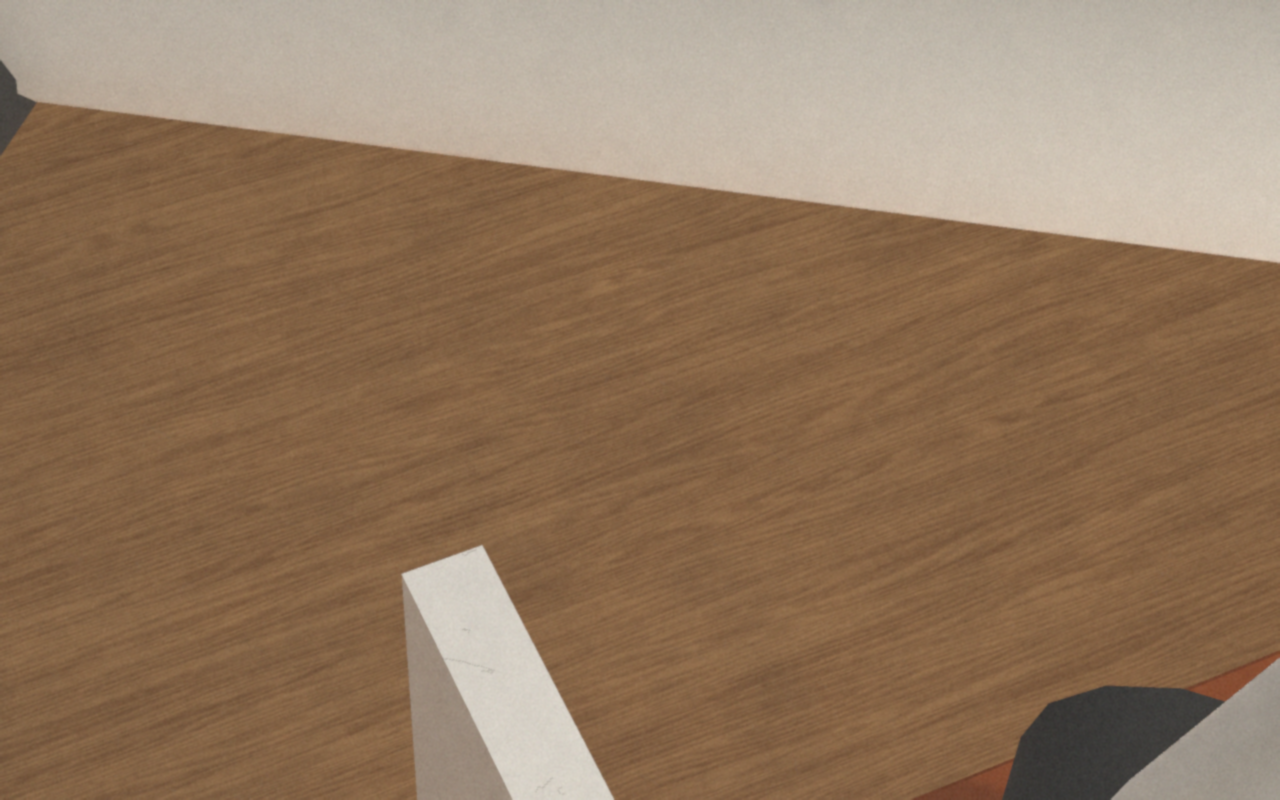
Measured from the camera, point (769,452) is 179 cm away.
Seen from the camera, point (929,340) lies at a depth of 186 cm.
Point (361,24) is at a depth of 48 cm.
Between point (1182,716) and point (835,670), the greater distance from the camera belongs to point (835,670).
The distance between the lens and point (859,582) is 173 cm.
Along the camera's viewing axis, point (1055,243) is 191 cm out.
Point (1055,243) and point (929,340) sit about 13 cm from each other.
